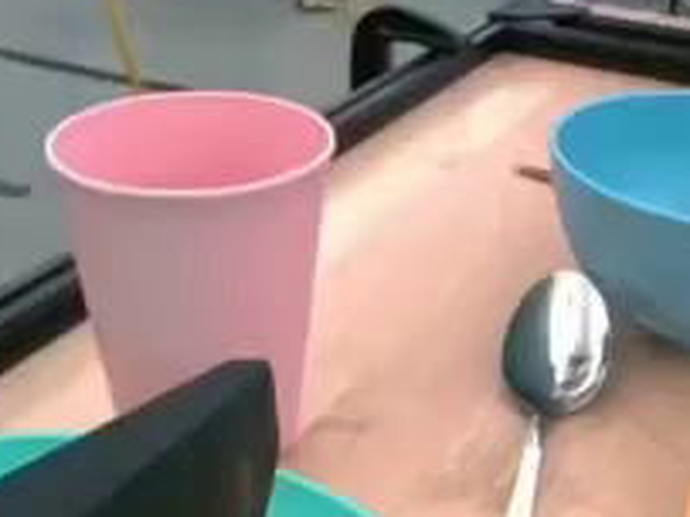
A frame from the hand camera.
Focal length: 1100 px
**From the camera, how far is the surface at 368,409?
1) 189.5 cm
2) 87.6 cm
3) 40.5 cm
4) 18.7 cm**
3

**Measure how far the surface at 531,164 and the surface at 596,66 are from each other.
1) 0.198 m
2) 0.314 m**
1

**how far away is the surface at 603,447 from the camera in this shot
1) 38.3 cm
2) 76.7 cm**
1

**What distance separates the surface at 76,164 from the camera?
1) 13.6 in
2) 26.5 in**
1

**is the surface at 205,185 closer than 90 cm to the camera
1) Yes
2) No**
1

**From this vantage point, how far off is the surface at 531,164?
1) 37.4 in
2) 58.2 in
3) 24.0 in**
3

